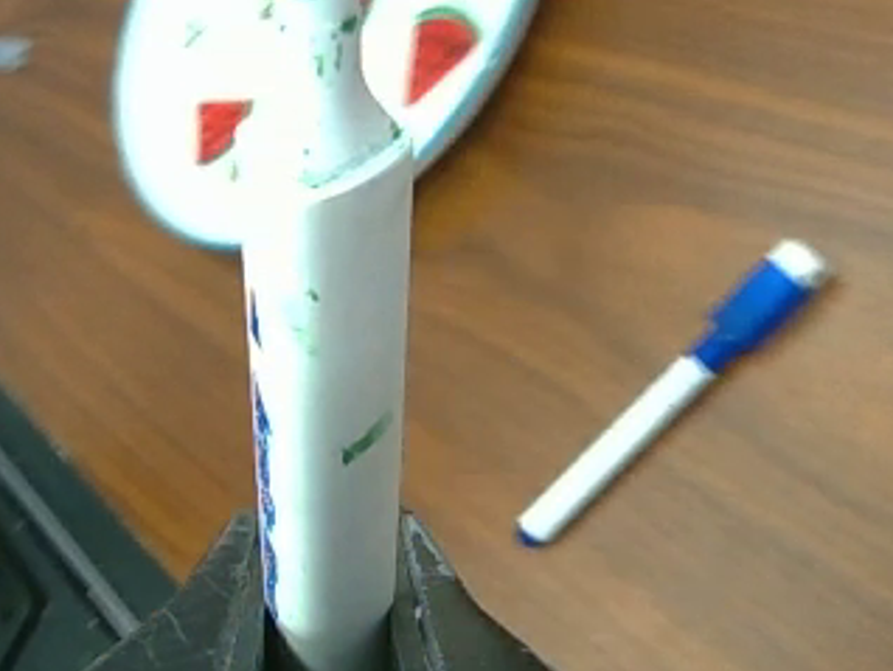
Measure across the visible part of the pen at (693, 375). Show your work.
True span ≈ 11.0 cm
Opposite edges: (531, 546), (814, 249)
Span in pixels = √((814 - 531)² + (546 - 249)²) = 410 px
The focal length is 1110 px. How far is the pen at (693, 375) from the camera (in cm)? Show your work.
Distance = focal length × true span / span in pixels = 1110 × 11.0 / 410 = 29.8 cm
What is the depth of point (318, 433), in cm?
8.9
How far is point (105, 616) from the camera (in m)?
0.439
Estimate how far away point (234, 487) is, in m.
0.409
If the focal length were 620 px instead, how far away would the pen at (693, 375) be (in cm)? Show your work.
Distance = focal length × true span / span in pixels = 620 × 11.0 / 410 = 16.6 cm
